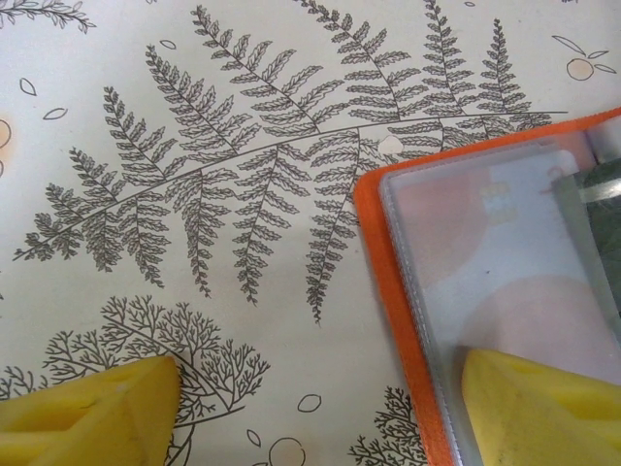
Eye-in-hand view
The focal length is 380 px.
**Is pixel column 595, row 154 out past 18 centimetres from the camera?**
No

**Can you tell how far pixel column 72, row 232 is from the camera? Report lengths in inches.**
About 4.1 inches

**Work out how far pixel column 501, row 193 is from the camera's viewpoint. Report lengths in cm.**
About 10.4 centimetres

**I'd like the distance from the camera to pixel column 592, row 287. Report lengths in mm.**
About 100 millimetres

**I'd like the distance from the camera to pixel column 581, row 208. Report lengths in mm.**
About 104 millimetres

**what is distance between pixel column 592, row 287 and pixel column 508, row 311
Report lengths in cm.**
About 2.4 centimetres

